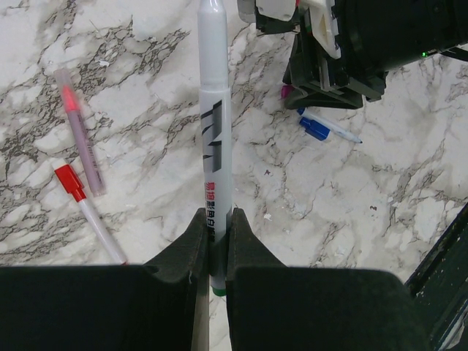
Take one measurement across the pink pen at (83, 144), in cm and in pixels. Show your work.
Real size ≈ 12.2 cm
Endpoints: (60, 69), (99, 195)
Size in pixels = √((99 − 60)² + (195 − 69)²) = 132 px
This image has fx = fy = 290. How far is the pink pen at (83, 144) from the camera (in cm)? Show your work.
Distance = focal length × real size / size in pixels = 290 × 12.2 / 132 = 26.8 cm
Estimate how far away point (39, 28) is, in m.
0.27
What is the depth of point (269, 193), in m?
0.30
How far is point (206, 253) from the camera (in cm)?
8.9
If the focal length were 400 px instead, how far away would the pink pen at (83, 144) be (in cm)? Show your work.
Distance = focal length × real size / size in pixels = 400 × 12.2 / 132 = 37.0 cm
